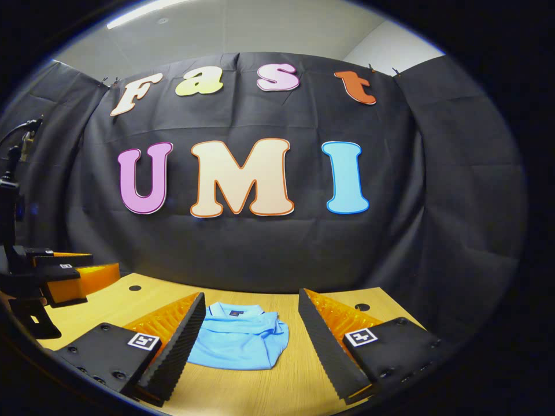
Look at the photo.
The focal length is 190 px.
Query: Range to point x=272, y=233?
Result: About 606 millimetres
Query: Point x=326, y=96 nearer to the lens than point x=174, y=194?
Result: Nope
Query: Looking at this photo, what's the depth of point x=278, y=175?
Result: About 617 millimetres
